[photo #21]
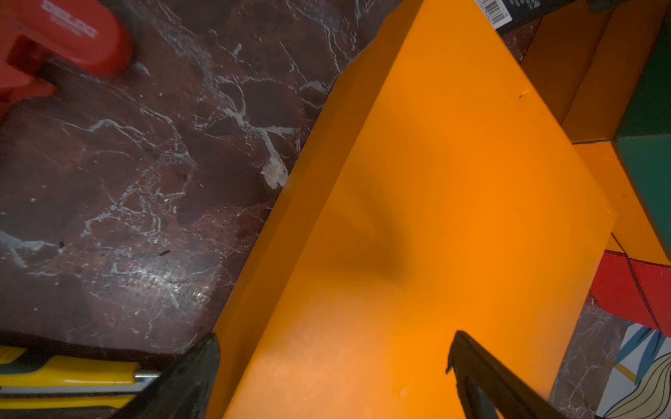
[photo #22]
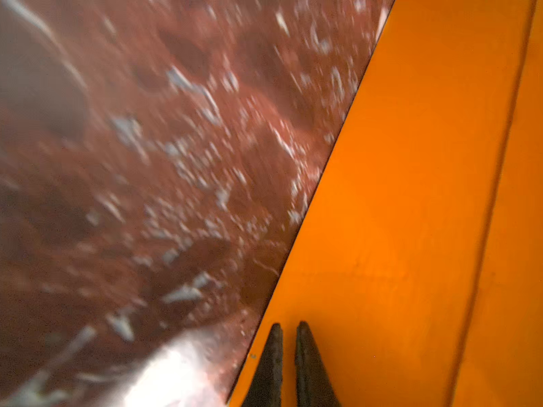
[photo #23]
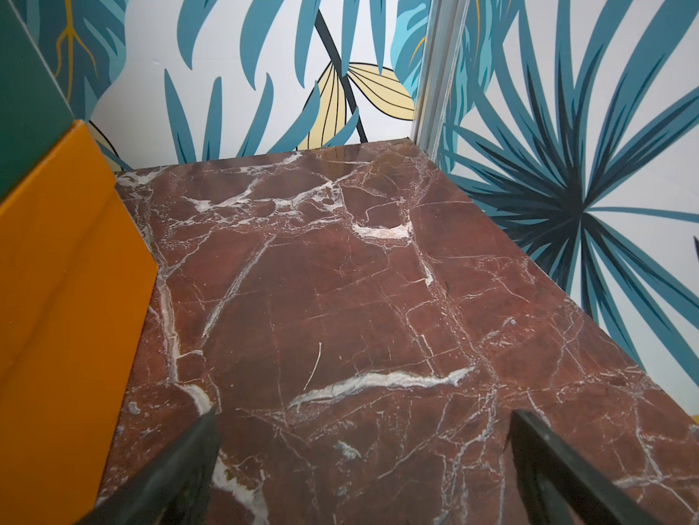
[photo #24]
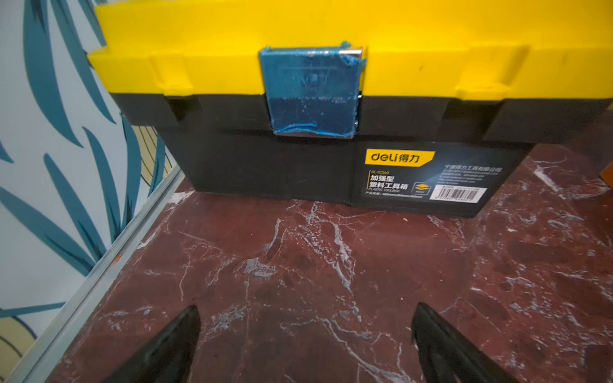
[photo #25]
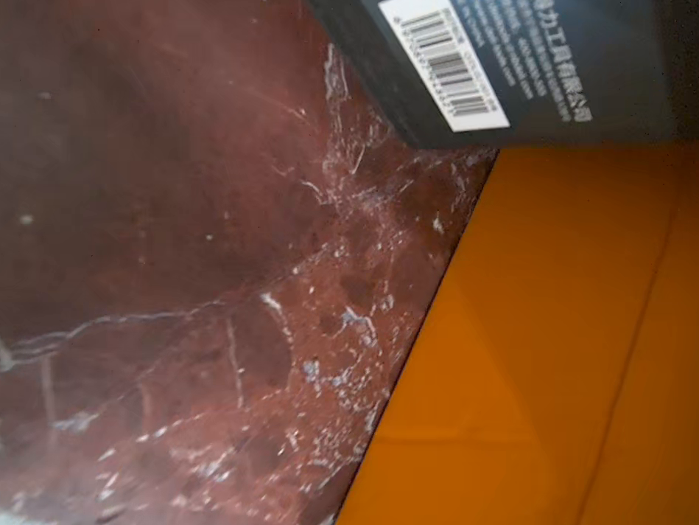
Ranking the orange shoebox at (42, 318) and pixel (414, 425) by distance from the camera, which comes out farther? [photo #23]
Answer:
Pixel (414, 425), it's more distant.
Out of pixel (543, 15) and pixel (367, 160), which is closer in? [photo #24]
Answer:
Pixel (543, 15) is nearer.
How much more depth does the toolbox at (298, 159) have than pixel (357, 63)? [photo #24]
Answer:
Looks like 2.9 in.
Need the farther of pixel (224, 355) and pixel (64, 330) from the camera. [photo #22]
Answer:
Pixel (224, 355).
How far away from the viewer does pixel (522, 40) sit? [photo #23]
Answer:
Its depth is about 11.7 in.
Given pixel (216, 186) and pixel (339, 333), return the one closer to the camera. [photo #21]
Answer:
pixel (339, 333)
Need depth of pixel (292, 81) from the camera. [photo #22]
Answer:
That's 4.3 in.
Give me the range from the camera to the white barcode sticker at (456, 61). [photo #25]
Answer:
5.0 in from the camera.
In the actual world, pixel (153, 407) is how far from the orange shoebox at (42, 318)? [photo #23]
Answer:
The distance is about 3.1 in.
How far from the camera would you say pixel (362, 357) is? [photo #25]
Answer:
Roughly 7.0 in from the viewpoint.
